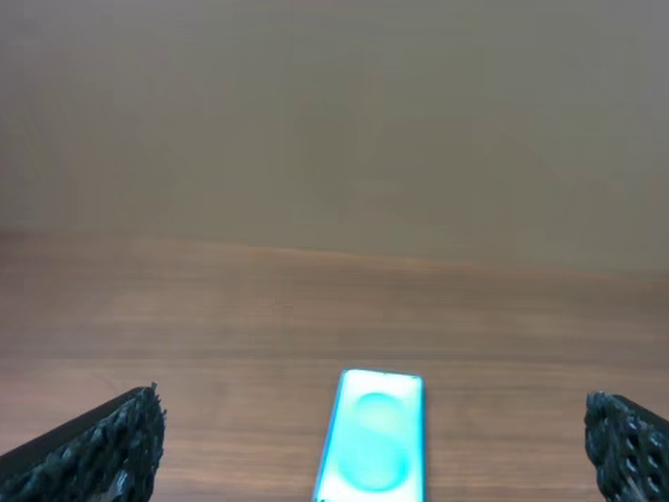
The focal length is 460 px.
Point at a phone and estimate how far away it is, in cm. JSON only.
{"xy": [372, 471], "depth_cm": 30.2}
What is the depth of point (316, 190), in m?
0.591
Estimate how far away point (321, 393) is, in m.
0.374
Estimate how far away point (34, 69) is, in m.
0.511
